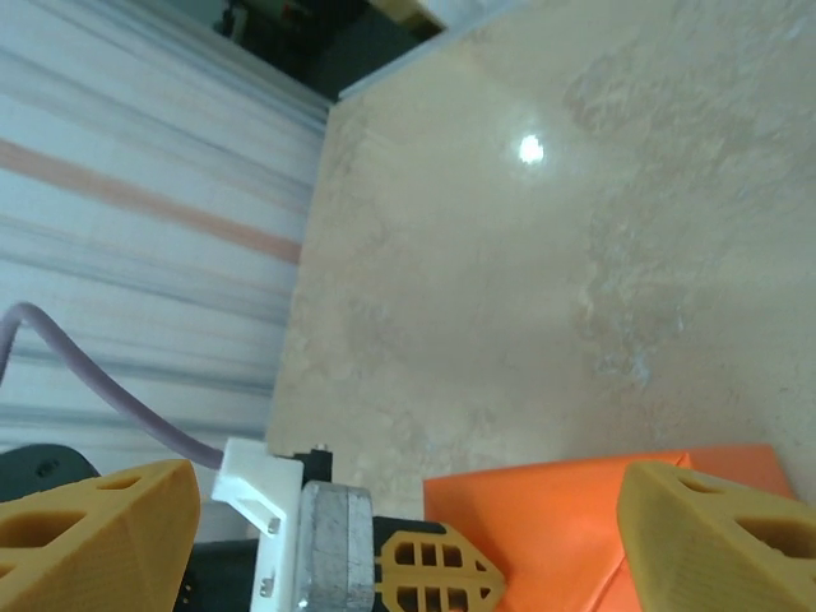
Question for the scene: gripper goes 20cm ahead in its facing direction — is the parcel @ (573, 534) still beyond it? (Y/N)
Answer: N
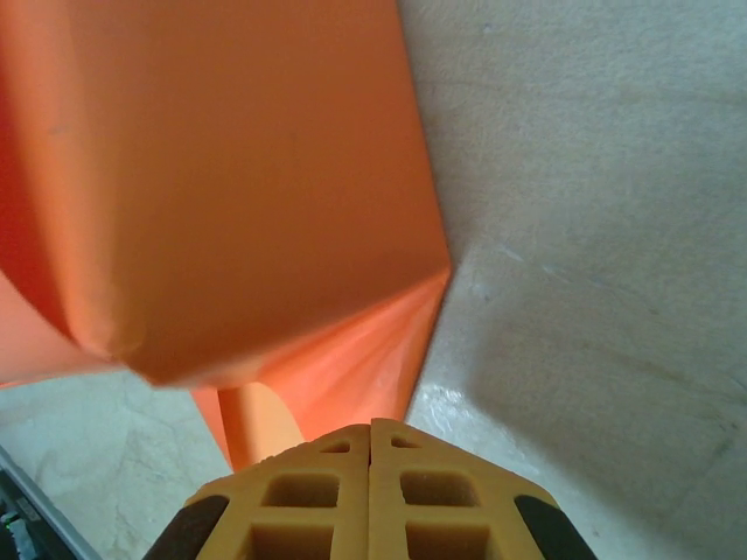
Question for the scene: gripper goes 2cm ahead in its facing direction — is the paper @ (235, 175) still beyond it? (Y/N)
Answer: N
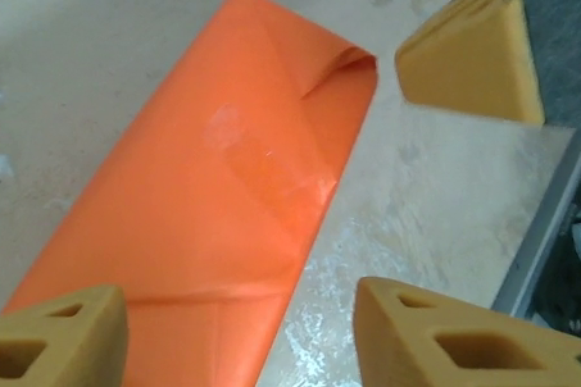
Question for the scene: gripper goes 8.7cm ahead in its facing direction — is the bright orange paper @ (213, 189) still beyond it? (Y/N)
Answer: N
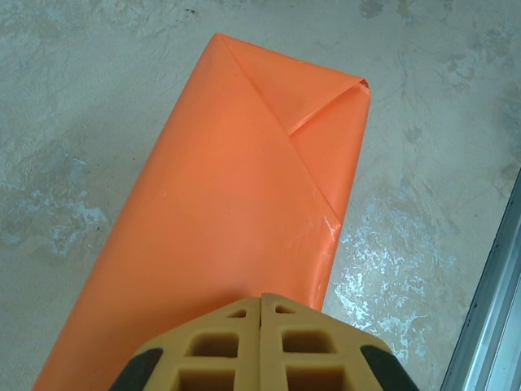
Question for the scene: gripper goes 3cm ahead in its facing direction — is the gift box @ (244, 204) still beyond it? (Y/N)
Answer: N
